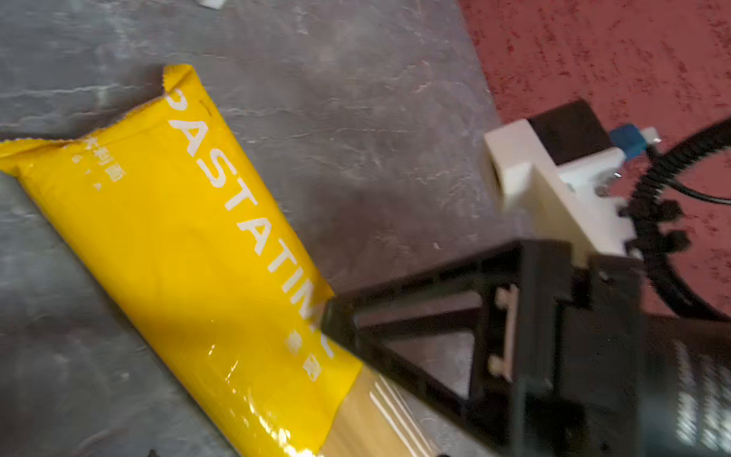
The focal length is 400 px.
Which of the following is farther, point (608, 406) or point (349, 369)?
point (349, 369)

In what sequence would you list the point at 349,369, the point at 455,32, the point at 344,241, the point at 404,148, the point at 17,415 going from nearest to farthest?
the point at 17,415 < the point at 349,369 < the point at 344,241 < the point at 404,148 < the point at 455,32

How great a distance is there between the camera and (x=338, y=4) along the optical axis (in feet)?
1.127

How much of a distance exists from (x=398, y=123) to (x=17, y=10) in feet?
0.872

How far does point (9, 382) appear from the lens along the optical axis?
4.05 inches

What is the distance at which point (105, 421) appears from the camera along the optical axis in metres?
0.119

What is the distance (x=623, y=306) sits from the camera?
133 mm

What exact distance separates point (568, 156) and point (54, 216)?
0.202m

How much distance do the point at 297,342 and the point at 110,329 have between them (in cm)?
7.1

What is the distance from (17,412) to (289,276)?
0.333 ft

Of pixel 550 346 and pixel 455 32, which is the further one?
pixel 455 32

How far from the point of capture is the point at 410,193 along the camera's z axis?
1.072 ft

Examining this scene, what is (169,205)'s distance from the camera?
14.0cm

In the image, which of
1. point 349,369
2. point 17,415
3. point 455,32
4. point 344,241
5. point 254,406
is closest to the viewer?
point 17,415

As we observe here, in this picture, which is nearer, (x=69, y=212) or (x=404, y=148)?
(x=69, y=212)

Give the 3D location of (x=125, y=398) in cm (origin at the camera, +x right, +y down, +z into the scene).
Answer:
(-8.4, 5.6, 12.7)

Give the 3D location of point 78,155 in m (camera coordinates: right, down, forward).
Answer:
(-0.097, -0.023, 0.123)

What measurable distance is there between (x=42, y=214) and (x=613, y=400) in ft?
0.614

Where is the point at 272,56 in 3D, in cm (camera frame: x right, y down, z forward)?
(-6.0, -10.2, 25.5)

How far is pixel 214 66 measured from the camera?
0.213 meters

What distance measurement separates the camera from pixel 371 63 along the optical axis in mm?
355

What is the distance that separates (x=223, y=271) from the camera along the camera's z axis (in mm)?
148

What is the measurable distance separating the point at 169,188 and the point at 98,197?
0.024 m
